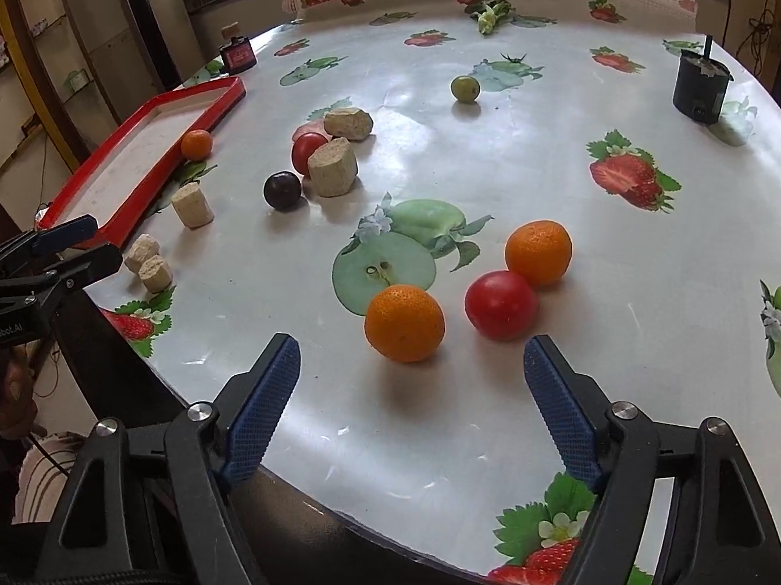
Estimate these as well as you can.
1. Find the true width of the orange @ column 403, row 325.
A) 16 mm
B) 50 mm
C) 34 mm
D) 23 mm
C)
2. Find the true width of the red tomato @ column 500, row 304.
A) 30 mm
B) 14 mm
A)
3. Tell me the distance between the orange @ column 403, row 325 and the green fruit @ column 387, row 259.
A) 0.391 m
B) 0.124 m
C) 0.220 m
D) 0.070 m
D)
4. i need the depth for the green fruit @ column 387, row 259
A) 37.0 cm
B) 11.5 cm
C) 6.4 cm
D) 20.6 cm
D)
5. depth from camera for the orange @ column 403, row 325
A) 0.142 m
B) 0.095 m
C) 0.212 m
A)
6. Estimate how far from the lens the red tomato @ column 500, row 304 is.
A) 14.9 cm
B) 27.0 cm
A)
